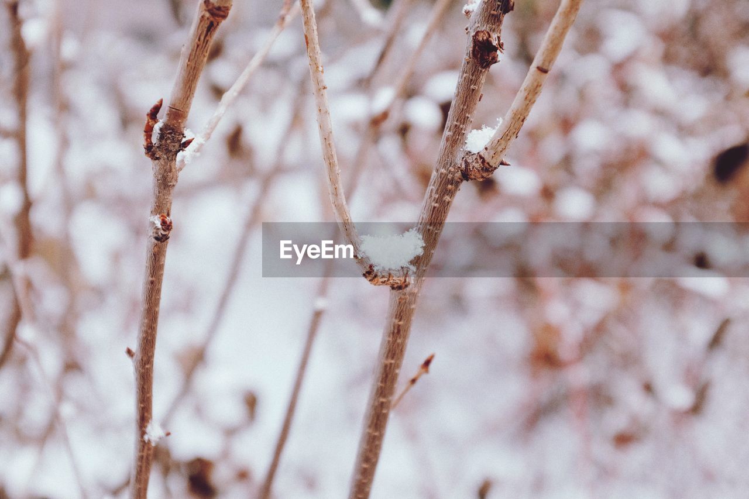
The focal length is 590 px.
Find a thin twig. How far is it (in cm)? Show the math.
Pixel: (413, 379)
Opposite edges: (390, 409), (433, 354)
Apparent size = √((433 - 390)² + (409 - 354)²) = 70 px
Physical size ≈ 2.4 cm
Depth = focal length × physical size / apparent size = 590 × 2.4 / 70 = 20.2 cm
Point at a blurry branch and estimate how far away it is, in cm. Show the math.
Pixel: (327, 274)
Opposite edges: (260, 494), (440, 0)
Apparent size = √((440 - 260)² + (494 - 0)²) = 526 px
Physical size ≈ 25.6 cm
Depth = focal length × physical size / apparent size = 590 × 25.6 / 526 = 28.7 cm
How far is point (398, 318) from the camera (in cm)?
18.5
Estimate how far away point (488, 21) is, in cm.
15.9
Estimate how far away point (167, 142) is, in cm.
14.9
